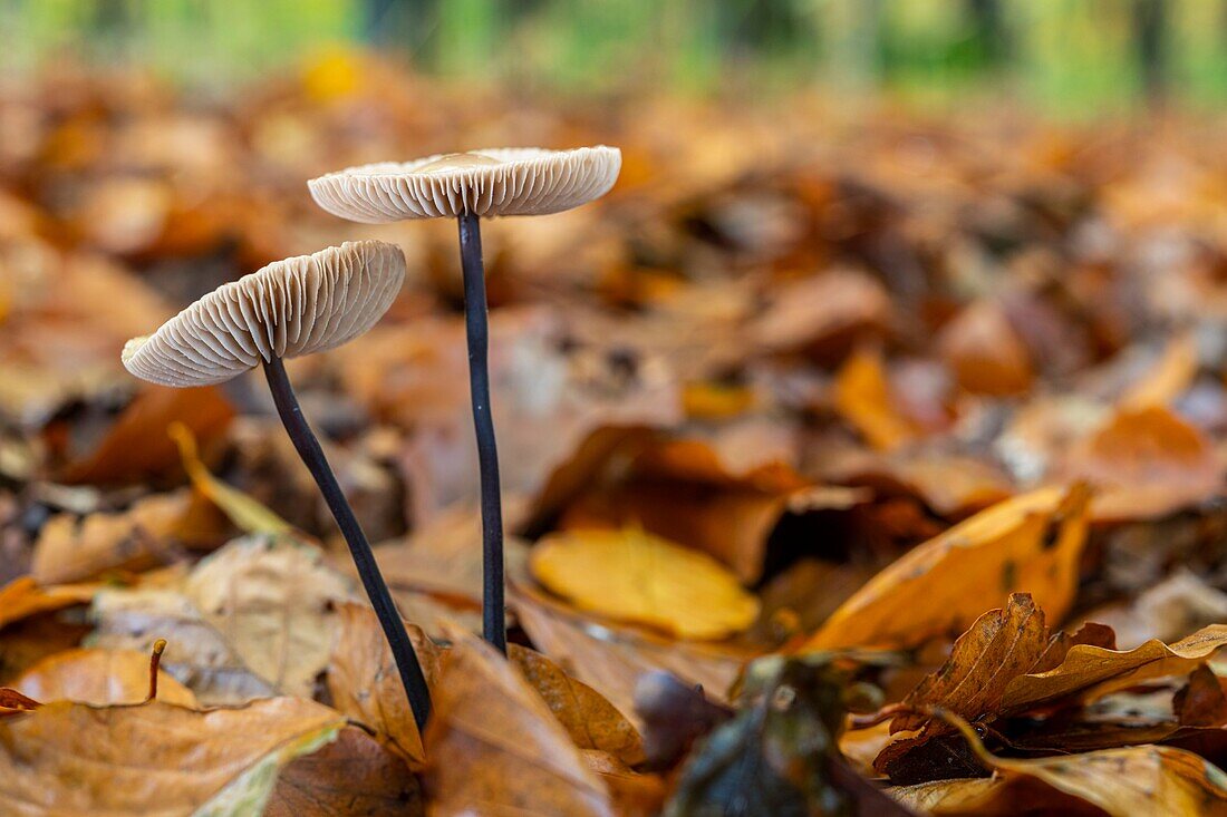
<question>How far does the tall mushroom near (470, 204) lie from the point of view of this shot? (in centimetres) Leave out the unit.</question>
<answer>26.1</answer>
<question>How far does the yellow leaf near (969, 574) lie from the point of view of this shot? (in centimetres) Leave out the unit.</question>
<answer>29.8</answer>
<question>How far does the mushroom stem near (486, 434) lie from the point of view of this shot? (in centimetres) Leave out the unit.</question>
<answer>26.5</answer>
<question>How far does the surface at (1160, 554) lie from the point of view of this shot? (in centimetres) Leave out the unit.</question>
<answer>35.1</answer>
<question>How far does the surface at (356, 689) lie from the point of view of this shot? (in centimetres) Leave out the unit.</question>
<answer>26.7</answer>
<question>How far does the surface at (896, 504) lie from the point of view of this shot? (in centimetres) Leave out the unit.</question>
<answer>35.8</answer>
